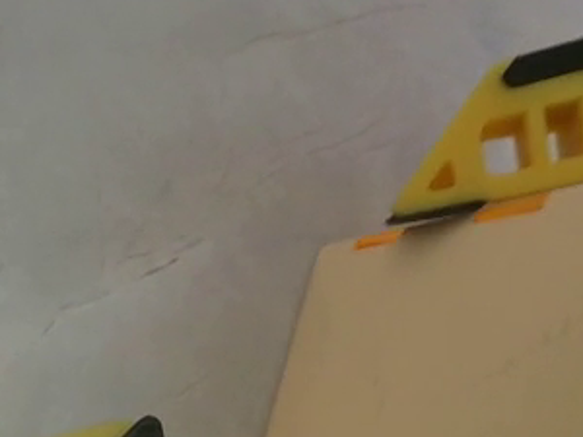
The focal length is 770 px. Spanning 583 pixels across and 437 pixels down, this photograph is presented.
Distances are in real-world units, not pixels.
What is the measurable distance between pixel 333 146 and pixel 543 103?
3.09 inches

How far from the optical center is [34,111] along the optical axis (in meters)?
0.17

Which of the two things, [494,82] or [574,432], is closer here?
[574,432]

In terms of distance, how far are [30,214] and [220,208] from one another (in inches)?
1.68

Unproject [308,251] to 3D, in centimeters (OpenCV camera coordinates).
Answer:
(0.5, 0.8, 19.8)

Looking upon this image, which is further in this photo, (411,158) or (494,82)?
(411,158)

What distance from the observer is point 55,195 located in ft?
0.54

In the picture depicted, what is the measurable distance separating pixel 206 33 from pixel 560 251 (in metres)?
0.11

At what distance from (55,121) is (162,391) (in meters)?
0.06

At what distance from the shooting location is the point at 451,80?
0.23 meters

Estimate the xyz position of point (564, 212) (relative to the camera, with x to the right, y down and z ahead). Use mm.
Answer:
(45, -1, 121)

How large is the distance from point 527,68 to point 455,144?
0.02 m

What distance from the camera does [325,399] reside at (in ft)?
0.55

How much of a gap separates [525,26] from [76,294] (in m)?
0.17

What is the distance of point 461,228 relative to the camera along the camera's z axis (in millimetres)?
145

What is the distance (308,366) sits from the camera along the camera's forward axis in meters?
0.18

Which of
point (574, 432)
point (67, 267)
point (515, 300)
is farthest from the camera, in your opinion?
point (67, 267)

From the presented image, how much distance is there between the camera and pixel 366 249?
176 millimetres

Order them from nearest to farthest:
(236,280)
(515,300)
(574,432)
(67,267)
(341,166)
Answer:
(574,432), (515,300), (67,267), (236,280), (341,166)

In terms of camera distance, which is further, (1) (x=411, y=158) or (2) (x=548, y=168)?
(1) (x=411, y=158)

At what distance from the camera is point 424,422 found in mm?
135

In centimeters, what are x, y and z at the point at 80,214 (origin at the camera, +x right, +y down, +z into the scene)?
(-4.4, -0.1, 16.8)

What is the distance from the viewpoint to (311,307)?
0.19 metres
